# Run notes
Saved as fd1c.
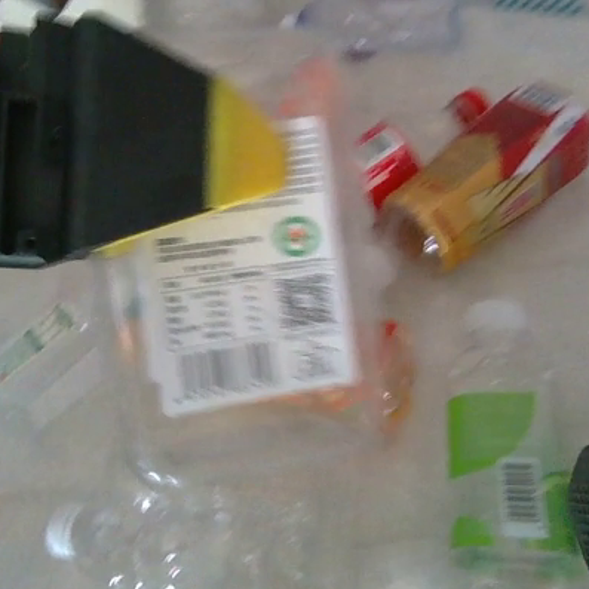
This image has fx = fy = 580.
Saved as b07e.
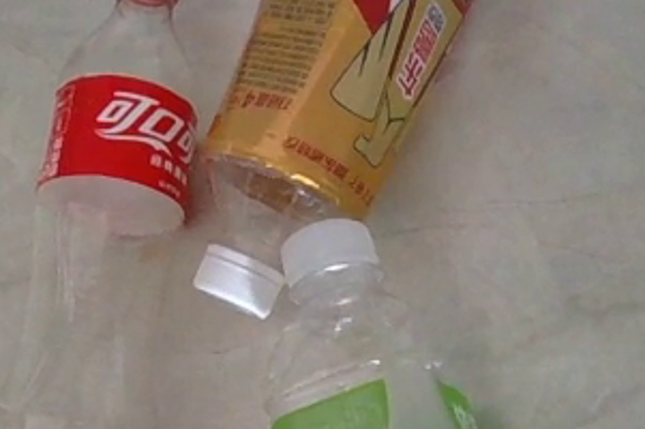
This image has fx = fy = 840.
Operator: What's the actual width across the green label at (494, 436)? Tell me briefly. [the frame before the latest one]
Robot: I'd estimate 35mm.
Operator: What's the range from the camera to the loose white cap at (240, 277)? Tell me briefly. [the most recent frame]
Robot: About 297mm from the camera.
